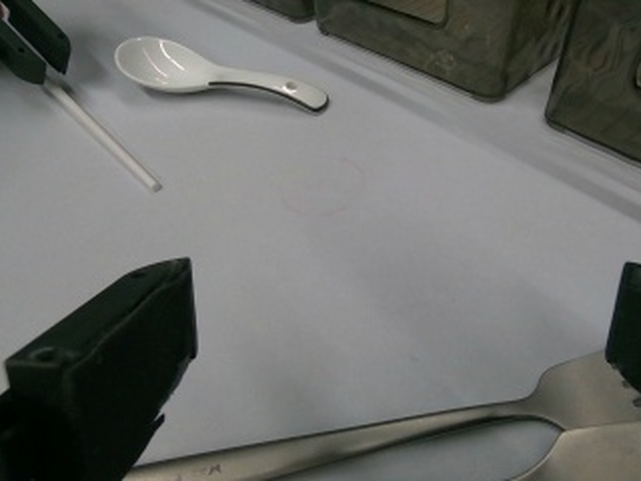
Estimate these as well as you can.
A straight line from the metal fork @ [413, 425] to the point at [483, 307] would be 0.048 metres long.
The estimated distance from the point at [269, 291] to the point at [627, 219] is 0.143 metres.
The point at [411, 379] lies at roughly 0.136 metres from the camera.
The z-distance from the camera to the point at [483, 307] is 0.147 metres.
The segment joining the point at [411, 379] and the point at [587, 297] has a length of 0.068 metres.
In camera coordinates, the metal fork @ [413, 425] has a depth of 0.126 metres.
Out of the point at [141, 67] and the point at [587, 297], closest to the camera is the point at [587, 297].
